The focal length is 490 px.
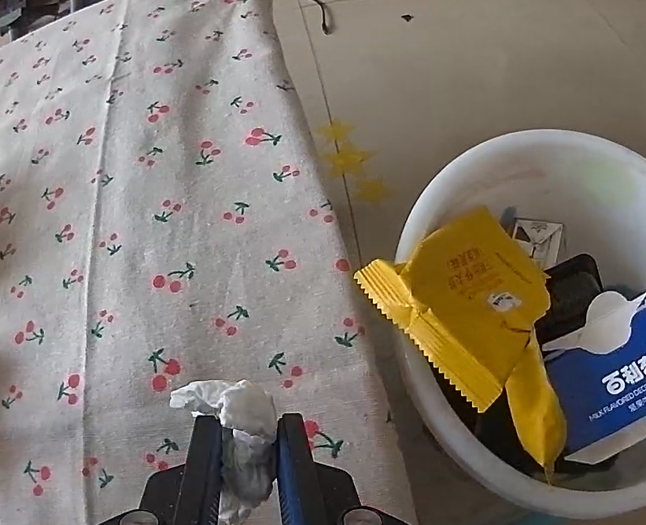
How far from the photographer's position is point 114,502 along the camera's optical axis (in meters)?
0.158

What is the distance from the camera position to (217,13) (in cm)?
30.9

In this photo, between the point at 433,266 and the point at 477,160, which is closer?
the point at 433,266

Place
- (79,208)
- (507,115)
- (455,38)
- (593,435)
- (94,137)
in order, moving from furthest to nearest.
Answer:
(455,38) > (507,115) > (94,137) > (79,208) > (593,435)

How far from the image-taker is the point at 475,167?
0.235 m

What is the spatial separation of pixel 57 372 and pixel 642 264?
0.330m

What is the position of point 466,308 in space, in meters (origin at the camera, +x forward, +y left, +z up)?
(0.194, -0.060, -0.018)

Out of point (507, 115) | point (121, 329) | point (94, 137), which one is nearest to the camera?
point (121, 329)

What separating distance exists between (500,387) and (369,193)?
46.1 cm

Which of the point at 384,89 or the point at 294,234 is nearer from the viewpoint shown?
the point at 294,234

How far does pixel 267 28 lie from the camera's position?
0.975 ft

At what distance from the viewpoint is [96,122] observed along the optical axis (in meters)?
0.261

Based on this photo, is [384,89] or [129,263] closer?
[129,263]

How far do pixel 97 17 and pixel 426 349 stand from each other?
347 millimetres

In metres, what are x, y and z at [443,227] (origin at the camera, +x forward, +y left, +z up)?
(0.227, -0.058, 0.017)

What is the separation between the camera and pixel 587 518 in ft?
0.507

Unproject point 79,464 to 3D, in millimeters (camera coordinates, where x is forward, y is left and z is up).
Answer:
(167, 98, -82)

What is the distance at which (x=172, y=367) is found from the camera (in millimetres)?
185

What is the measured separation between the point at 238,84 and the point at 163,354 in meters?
0.164

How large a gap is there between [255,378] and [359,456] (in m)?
0.051

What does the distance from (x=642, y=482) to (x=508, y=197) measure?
0.171 m

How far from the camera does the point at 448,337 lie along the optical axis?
17.2 cm

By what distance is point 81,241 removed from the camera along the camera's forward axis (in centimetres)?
22.1
